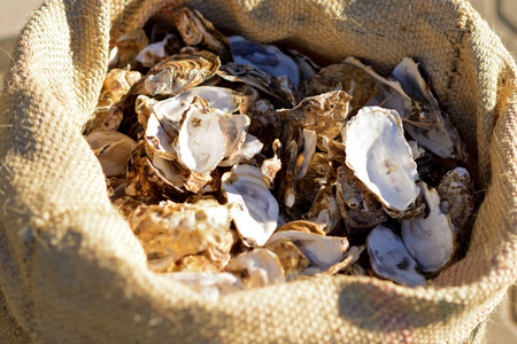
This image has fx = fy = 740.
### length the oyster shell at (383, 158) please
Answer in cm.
9.8 cm

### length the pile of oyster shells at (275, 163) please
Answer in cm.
33.0 cm

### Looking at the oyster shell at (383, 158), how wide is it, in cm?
5.1 cm

